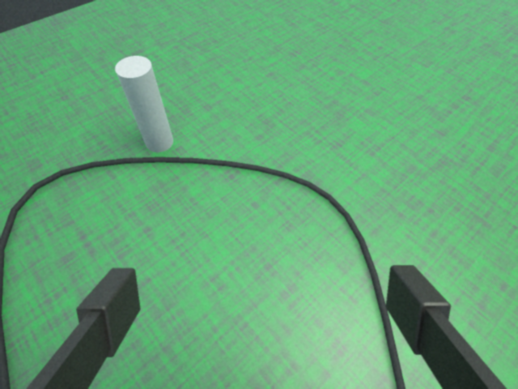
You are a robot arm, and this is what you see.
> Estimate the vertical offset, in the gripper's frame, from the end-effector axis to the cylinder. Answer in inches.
up 2.4 in
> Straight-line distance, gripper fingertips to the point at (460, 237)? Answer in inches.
8.2 in
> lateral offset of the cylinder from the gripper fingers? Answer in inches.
left 3.4 in
